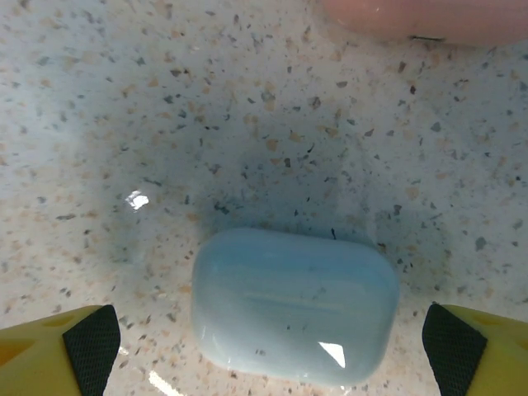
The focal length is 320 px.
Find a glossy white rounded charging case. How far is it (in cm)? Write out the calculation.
Position in the image: (292, 307)
Endpoints: (192, 293), (392, 321)
Apparent size = sqrt((392 - 192)^2 + (321 - 293)^2) = 202 px
Actual size: about 5.8 cm
Depth = focal length * actual size / apparent size = 320 * 5.8 / 202 = 9.2 cm
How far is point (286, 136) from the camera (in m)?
0.099
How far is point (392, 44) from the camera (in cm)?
9.1
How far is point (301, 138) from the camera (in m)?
0.098
